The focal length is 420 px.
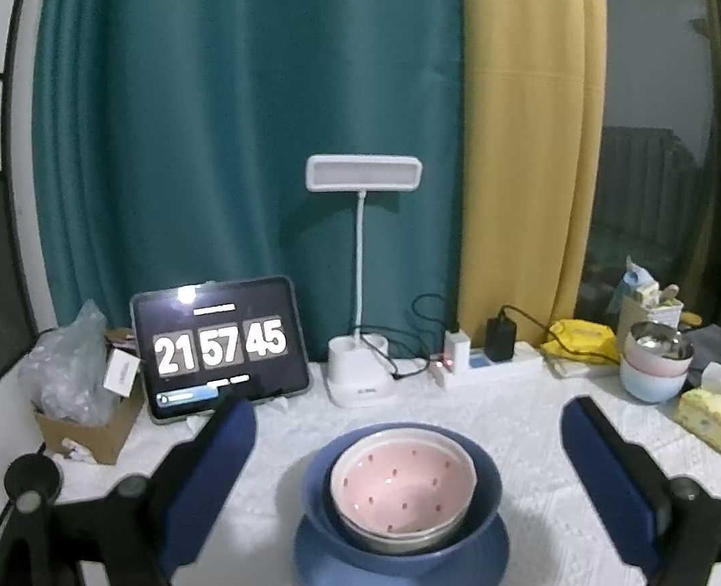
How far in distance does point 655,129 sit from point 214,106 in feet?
4.138

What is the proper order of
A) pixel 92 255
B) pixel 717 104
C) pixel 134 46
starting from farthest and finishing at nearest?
pixel 717 104, pixel 92 255, pixel 134 46

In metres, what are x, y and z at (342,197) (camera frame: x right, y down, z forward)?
(-0.027, -0.136, 0.583)

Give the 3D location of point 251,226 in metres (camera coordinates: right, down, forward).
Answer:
(-0.170, -0.101, 0.623)

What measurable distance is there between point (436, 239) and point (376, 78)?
10.77 inches

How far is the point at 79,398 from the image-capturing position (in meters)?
0.403

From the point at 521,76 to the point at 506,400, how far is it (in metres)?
0.489

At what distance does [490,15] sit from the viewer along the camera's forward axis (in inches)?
18.89

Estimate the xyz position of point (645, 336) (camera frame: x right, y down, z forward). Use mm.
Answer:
(454, 71, 550)

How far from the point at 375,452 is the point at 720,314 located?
1.244m

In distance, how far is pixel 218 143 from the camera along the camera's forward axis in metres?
0.552

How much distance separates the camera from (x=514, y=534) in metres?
0.358

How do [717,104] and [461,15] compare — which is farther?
[717,104]

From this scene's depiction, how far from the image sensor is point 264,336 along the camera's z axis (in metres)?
0.598

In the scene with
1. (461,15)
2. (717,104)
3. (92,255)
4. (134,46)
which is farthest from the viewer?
(717,104)

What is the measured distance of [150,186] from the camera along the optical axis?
54.3cm

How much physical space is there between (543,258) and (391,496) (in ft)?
1.534

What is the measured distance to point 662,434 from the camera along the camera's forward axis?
454mm

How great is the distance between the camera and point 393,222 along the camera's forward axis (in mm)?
618

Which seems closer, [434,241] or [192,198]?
[192,198]

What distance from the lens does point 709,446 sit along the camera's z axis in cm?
40.0

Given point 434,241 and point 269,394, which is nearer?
point 269,394

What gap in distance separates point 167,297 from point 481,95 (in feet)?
1.758
